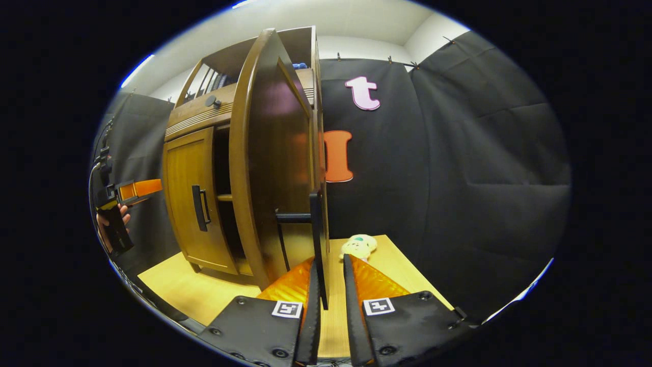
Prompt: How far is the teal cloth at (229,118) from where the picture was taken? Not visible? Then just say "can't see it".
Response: can't see it

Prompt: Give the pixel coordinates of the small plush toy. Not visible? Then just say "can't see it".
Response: (359,246)

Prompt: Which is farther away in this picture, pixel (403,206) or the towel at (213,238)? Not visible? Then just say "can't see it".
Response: can't see it

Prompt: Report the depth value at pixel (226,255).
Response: 40.4cm.

